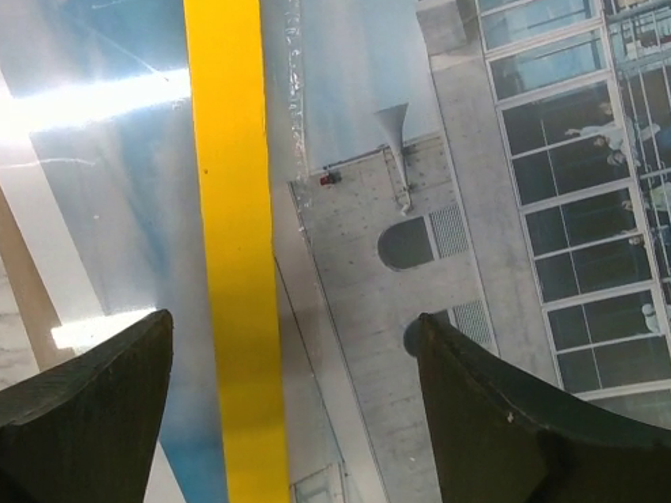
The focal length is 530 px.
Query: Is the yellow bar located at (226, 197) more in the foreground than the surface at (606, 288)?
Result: Yes.
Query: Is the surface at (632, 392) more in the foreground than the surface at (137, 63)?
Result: No.
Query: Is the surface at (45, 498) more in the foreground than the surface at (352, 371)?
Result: Yes.
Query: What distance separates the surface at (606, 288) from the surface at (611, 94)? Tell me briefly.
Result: Taking depth into account, the surface at (606, 288) and the surface at (611, 94) are 6.9cm apart.
